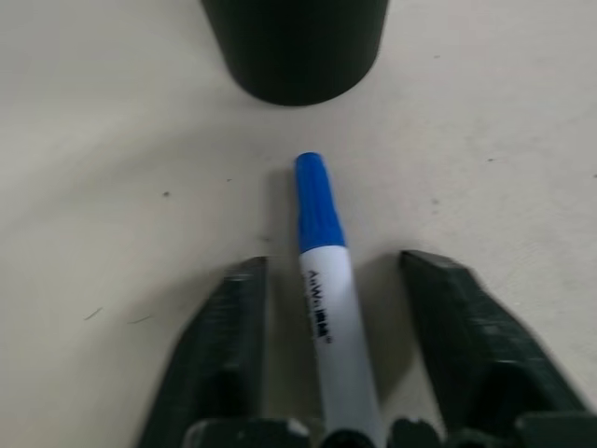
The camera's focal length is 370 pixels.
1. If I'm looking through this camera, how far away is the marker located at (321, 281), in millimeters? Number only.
96
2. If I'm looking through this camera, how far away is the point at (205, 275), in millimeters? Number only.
112
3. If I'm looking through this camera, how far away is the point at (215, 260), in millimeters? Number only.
113
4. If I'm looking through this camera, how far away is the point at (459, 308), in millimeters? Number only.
71
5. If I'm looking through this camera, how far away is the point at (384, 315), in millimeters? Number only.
105
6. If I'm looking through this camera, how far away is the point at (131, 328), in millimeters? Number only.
106
